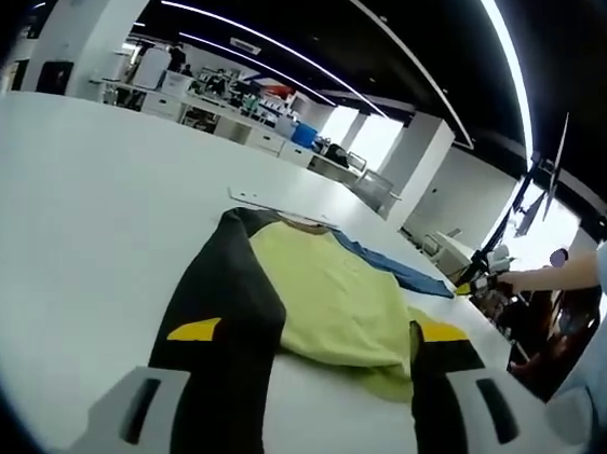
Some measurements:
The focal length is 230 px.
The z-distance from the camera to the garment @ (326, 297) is 30.3 cm.
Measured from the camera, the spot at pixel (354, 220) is 72.3 cm away.
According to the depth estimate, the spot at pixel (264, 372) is 16.6 cm from the camera.
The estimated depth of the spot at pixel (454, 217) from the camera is 406.5 cm.
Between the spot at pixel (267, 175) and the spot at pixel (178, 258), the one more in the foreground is the spot at pixel (178, 258).
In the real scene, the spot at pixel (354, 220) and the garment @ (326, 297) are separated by 45.7 cm, point to point.
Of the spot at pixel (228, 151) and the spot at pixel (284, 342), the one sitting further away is the spot at pixel (228, 151).
